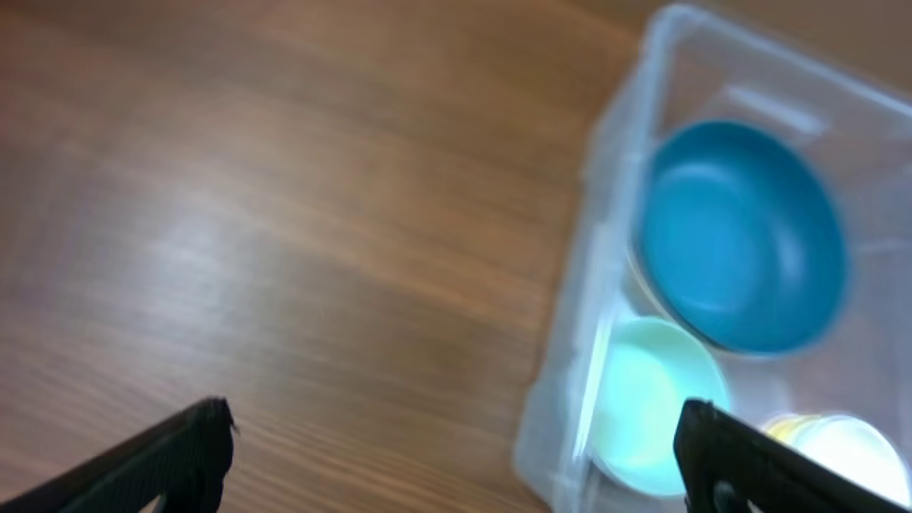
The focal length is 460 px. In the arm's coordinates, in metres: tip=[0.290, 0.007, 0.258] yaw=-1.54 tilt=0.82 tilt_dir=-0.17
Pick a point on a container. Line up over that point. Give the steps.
Container: at (717, 71)
Spot straight below the gripper: (380, 420)
Offset right in the picture ≈ 0.253 m
Offset up in the picture ≈ 0.273 m
Picture right, in the arm's axes = (cos(yaw), sin(yaw)) = (cos(-1.54), sin(-1.54)) = (0.031, -1.000)
Picture up, in the arm's axes = (-sin(yaw), cos(yaw)) = (1.000, 0.031)
Move = offset right × picture right + offset up × picture up = 0.253 × (0.031, -1.000) + 0.273 × (1.000, 0.031) = (0.281, -0.245) m
Goal = tip + move = (0.290, 0.007) + (0.281, -0.245) = (0.571, -0.238) m
Length of the move = √(0.281² + (-0.245)²) = 0.373 m
Lined up already (within 0.02 m)? 0.373 ≥ 0.02, so no
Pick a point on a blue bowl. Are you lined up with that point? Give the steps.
Blue bowl: at (743, 244)
Spot straight below the gripper: (380, 420)
Offset right in the picture ≈ 0.323 m
Offset up in the picture ≈ 0.157 m
Picture right, in the arm's axes = (cos(yaw), sin(yaw)) = (cos(-1.54), sin(-1.54)) = (0.031, -1.000)
Picture up, in the arm's axes = (-sin(yaw), cos(yaw)) = (1.000, 0.031)
Move = offset right × picture right + offset up × picture up = 0.323 × (0.031, -1.000) + 0.157 × (1.000, 0.031) = (0.167, -0.318) m
Goal = tip + move = (0.290, 0.007) + (0.167, -0.318) = (0.457, -0.311) m
Length of the move = √(0.167² + (-0.318)²) = 0.359 m
Lined up (within 0.02 m)? 0.359 ≥ 0.02, so no
